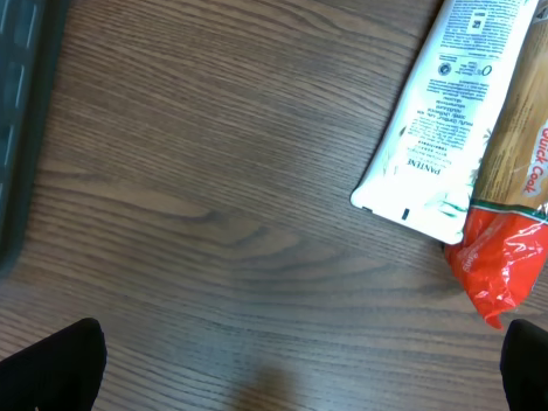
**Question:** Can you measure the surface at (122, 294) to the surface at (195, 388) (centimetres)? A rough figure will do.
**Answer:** About 9 centimetres, straight-line.

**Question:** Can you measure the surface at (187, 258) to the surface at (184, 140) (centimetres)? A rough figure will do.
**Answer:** About 9 centimetres, straight-line.

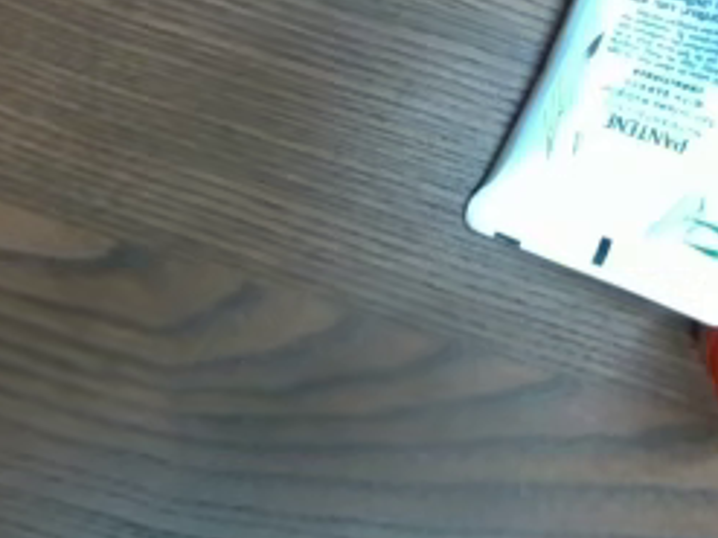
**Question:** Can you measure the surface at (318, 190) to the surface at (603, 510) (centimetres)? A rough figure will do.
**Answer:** About 13 centimetres, straight-line.

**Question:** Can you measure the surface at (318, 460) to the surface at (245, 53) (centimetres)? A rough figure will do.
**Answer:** About 12 centimetres, straight-line.

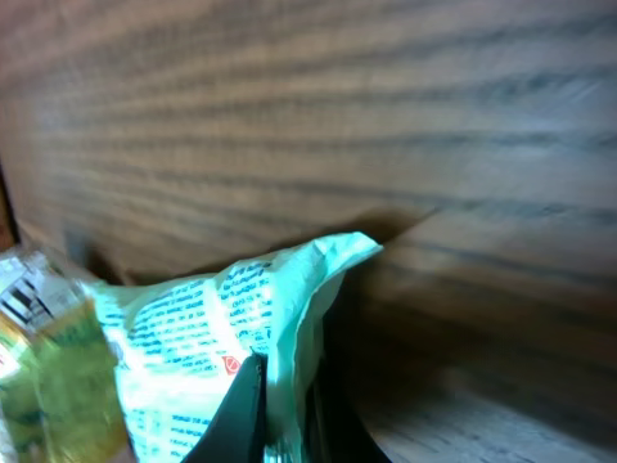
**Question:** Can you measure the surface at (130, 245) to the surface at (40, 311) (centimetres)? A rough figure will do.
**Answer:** About 4 centimetres, straight-line.

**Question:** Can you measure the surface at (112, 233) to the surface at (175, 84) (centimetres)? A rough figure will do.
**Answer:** About 8 centimetres, straight-line.

